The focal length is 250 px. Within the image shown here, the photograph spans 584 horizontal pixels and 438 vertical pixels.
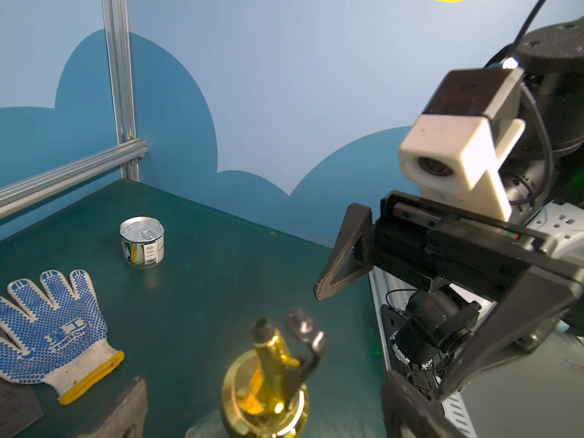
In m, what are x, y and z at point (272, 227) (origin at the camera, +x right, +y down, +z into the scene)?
(-0.060, 0.026, 0.705)

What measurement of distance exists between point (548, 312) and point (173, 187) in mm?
738

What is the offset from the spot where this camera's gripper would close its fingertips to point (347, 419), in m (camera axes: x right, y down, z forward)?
(0.087, 0.207, 0.246)

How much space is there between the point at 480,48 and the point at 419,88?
98mm

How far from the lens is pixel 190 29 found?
0.524 meters

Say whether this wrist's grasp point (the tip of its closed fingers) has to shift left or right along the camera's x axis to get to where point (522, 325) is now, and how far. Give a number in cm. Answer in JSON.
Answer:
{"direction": "right", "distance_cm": 12.6}

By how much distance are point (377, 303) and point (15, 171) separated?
727mm

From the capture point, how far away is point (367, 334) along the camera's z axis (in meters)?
0.472

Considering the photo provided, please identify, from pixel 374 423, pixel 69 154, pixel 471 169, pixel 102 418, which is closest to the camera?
pixel 102 418

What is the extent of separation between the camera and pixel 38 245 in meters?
0.382

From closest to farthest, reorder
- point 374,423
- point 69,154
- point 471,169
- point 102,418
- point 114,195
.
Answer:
point 102,418 < point 471,169 < point 374,423 < point 69,154 < point 114,195

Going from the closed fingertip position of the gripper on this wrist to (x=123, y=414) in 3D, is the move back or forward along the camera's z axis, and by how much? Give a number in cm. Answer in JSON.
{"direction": "back", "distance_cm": 2.5}

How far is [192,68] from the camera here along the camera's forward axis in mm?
556

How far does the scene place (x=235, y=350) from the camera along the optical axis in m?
0.360

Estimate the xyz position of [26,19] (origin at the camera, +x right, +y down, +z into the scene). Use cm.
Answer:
(-41.2, -28.9, 35.8)

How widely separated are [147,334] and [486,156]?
40.9 centimetres

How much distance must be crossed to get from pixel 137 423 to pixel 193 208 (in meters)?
0.588

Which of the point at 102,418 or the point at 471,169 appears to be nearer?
the point at 102,418

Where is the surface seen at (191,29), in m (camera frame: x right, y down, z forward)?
(-0.216, -0.370, 0.524)

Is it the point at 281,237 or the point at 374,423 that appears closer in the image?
the point at 374,423

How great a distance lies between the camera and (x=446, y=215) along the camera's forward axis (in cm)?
19.1

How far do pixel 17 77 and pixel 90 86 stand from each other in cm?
13.4

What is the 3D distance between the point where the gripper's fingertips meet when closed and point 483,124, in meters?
0.140

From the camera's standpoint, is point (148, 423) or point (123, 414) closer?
point (123, 414)

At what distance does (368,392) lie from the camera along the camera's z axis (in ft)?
1.249

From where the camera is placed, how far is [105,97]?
0.526m

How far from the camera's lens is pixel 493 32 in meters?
0.490
